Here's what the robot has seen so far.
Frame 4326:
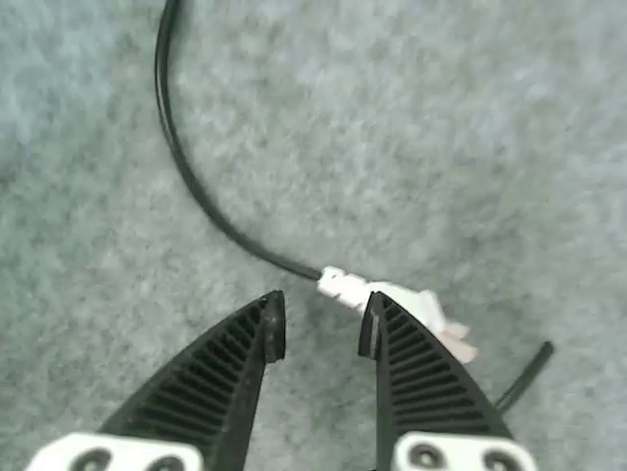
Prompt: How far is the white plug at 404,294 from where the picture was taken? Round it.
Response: 16 centimetres

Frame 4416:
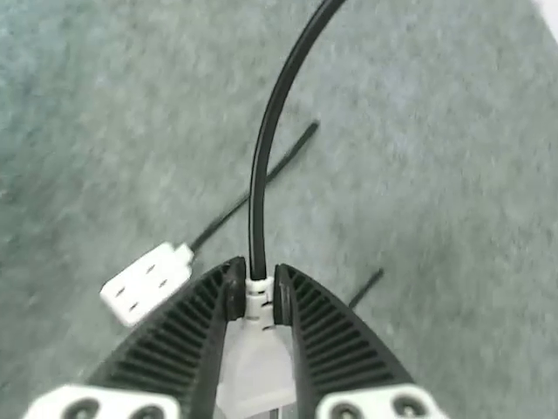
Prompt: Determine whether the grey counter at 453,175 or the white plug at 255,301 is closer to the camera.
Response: the white plug

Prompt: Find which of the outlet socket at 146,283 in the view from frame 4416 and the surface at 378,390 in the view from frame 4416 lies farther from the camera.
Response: the outlet socket at 146,283 in the view from frame 4416

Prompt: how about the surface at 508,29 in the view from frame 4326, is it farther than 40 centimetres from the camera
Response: no

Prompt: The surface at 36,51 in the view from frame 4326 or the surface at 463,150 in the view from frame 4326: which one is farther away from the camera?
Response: the surface at 463,150 in the view from frame 4326

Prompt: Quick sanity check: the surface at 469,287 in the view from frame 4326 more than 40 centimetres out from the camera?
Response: no

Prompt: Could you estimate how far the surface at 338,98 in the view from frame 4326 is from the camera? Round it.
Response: 16 centimetres

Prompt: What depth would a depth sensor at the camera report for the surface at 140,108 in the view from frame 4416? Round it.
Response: 27 centimetres

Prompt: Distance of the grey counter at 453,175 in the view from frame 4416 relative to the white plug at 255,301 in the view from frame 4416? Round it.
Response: 25 centimetres

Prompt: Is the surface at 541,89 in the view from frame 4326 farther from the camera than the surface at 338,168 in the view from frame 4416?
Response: no

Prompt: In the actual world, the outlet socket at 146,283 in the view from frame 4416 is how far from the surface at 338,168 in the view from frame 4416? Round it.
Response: 16 centimetres

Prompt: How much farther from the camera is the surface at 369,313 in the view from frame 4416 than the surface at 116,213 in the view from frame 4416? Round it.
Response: 4 centimetres

